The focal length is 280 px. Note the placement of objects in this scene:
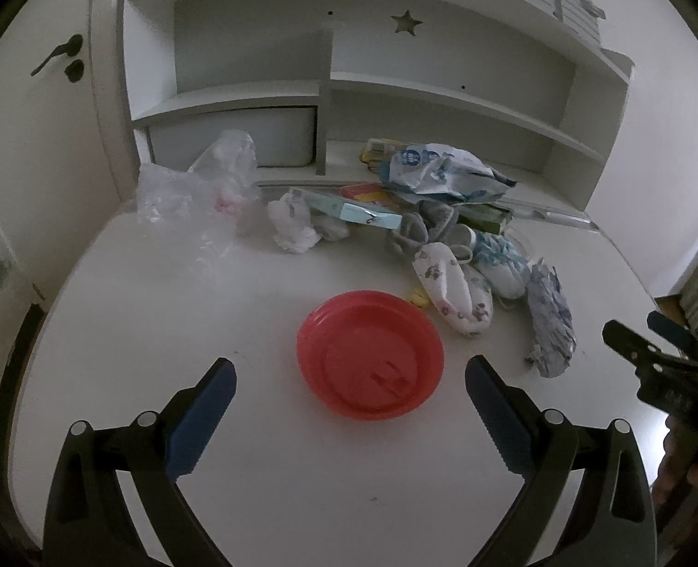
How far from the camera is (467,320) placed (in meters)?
0.182

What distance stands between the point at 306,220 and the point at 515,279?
0.178 metres

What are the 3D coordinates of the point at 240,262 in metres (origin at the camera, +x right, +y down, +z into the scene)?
(-0.095, -0.019, 0.235)

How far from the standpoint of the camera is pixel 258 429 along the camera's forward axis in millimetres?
148

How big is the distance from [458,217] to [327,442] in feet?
0.712

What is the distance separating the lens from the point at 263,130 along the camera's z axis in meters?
0.305

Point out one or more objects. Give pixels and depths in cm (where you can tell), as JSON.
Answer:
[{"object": "clear plastic bag", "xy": [195, 188]}, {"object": "red plastic plate", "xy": [371, 354], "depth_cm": 17.3}, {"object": "white tissue wad", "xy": [291, 225], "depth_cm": 22.4}, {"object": "patterned baby shoe", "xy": [455, 287], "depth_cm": 19.1}, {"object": "teal box", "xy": [347, 207], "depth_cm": 19.5}, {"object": "white desk", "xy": [255, 465], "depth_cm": 13.2}]

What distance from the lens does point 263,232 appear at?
0.852 feet

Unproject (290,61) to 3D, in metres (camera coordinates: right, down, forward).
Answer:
(-0.092, -0.351, 0.339)

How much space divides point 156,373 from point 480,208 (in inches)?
12.65

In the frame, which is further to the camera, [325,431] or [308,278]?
[308,278]

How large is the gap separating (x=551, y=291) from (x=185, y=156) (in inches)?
17.51

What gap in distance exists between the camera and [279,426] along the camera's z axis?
0.151 metres

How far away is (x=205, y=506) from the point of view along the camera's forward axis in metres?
0.107

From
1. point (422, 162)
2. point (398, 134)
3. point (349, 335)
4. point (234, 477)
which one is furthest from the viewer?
point (398, 134)

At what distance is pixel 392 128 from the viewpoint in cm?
43.1

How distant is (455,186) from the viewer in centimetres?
25.1

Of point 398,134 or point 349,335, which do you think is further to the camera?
point 398,134
